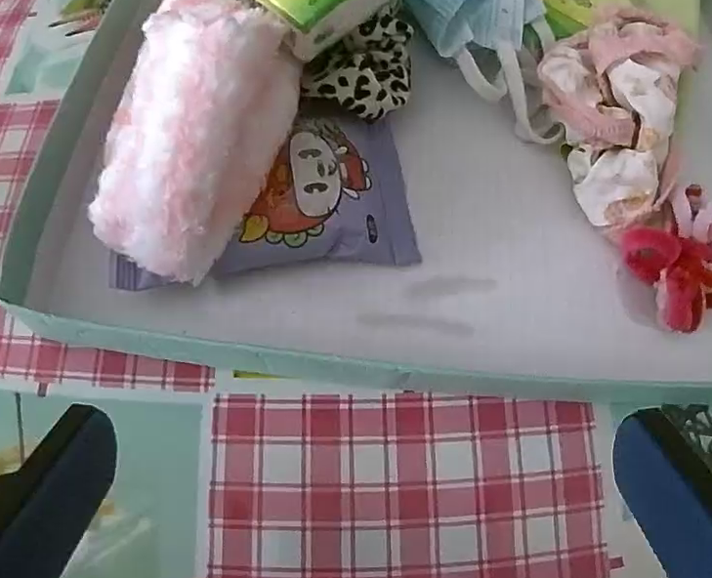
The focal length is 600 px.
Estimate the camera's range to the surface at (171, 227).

15.6 cm

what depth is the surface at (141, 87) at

15.0 cm

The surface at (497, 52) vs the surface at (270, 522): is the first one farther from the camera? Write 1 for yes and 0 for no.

1

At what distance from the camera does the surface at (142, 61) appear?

15.2 cm

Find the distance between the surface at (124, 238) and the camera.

16.4 cm

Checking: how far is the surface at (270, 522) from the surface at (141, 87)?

13.1 cm

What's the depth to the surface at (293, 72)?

18.5 cm

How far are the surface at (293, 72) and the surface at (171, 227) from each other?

6.8 cm

